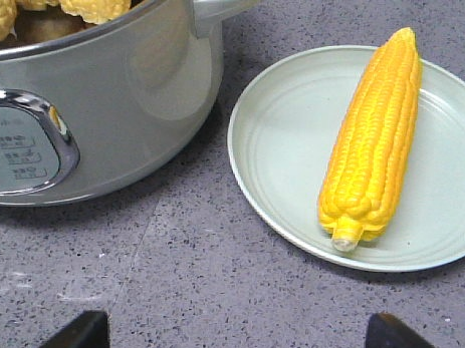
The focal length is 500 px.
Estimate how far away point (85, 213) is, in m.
0.342
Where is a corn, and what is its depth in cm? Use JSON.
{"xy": [367, 165], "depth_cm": 30.4}
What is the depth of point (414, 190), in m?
0.353
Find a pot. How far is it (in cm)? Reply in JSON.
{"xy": [65, 119], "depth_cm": 25.9}
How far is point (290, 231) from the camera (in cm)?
31.6
